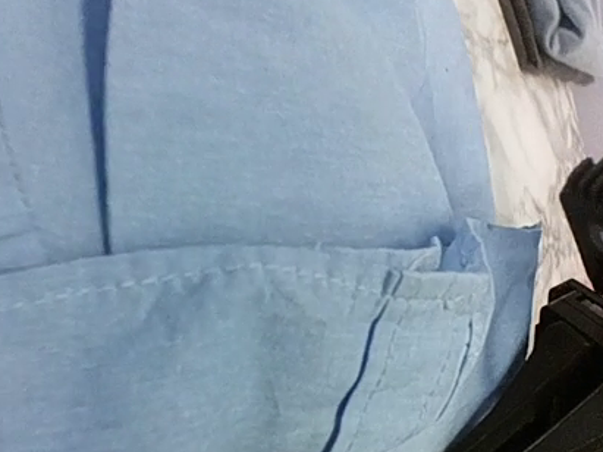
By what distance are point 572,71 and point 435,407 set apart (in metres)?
0.392

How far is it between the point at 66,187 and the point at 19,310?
0.023 meters

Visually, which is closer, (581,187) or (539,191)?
(581,187)

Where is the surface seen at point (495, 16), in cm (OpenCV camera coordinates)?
(13.4, -14.8, 30.8)

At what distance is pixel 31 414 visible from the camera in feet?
0.205

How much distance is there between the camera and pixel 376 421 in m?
0.121

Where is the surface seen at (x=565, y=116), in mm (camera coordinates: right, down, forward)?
(268, -116, 450)

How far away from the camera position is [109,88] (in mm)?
82

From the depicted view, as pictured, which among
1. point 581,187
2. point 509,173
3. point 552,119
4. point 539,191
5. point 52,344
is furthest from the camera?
point 552,119

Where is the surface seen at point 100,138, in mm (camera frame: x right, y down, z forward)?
(-35, -16, 81)

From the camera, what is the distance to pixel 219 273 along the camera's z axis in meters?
0.087

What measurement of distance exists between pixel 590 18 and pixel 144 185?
362 mm

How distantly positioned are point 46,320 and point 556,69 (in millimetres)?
435

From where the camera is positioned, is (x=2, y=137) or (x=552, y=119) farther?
(x=552, y=119)

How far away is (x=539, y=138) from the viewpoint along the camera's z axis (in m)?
0.340

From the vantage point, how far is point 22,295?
0.065 metres

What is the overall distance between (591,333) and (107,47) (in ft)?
0.610

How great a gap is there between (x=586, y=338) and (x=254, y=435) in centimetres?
14.1

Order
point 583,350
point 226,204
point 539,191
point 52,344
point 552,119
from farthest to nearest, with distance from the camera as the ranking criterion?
point 552,119
point 539,191
point 583,350
point 226,204
point 52,344

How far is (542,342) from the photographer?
0.575 ft

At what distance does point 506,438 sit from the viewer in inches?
6.45

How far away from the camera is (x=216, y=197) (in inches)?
3.78

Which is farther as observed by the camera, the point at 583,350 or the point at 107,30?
the point at 583,350
